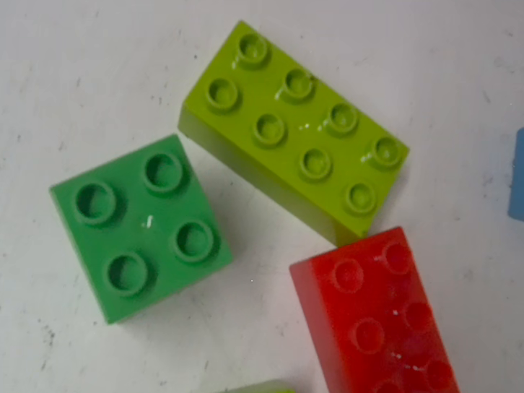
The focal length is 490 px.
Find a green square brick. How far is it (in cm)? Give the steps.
Location: (134, 207)
Opposite edges: (113, 160), (171, 293)
Span in pixels = sqrt((171 - 113)**2 + (293 - 160)**2) = 145 px
Physical span ~ 3.1 cm
Depth = focal length * physical span / span in pixels = 490 * 3.1 / 145 = 10.5 cm
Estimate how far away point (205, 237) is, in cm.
11.2
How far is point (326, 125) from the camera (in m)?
0.143
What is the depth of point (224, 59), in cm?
14.2
